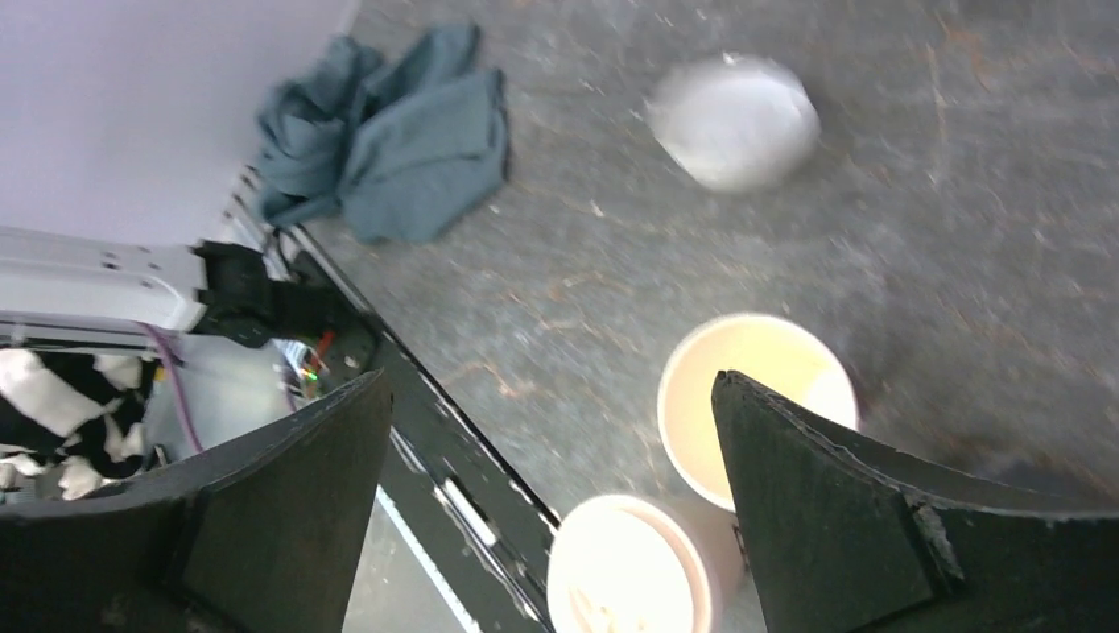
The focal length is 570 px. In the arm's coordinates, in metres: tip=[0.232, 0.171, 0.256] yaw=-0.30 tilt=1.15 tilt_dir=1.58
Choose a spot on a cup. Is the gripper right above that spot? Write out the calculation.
Cup: pixel (751, 343)
Going straight down, the gripper lands at: (778, 401)
Offset right in the picture ≈ 0.011 m (measured in the arm's xy plane; from this camera angle, the point appears left of the landing spot)
Offset up in the picture ≈ 0.025 m
Picture right, in the arm's axes = (cos(yaw), sin(yaw)) = (cos(-0.30), sin(-0.30)) = (0.955, -0.296)
Picture up, in the arm's axes = (-sin(yaw), cos(yaw)) = (0.296, 0.955)
Move = offset right × picture right + offset up × picture up = 0.011 × (0.955, -0.296) + 0.025 × (0.296, 0.955) = (0.018, 0.021) m
New position = tip + move = (0.232, 0.171) + (0.018, 0.021) = (0.250, 0.192) m
Length of the move = √(0.018² + 0.021²) = 0.028 m
Lined up (within 0.02 m)? 0.028 ≥ 0.02, so no
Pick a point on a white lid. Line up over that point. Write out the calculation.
White lid: pixel (619, 587)
Going straight down, the gripper lands at: (778, 401)
Offset right in the picture ≈ -0.052 m
Offset up in the picture ≈ -0.090 m
Picture right, in the arm's axes = (cos(yaw), sin(yaw)) = (cos(-0.30), sin(-0.30)) = (0.955, -0.296)
Picture up, in the arm's axes = (-sin(yaw), cos(yaw)) = (0.296, 0.955)
Move = offset right × picture right + offset up × picture up = -0.052 × (0.955, -0.296) + (-0.090) × (0.296, 0.955) = (-0.076, -0.071) m
New position = tip + move = (0.232, 0.171) + (-0.076, -0.071) = (0.156, 0.100) m
Length of the move = √((-0.076)² + (-0.071)²) = 0.104 m
Lined up before moving (within 0.02 m)? 0.104 ≥ 0.02, so no
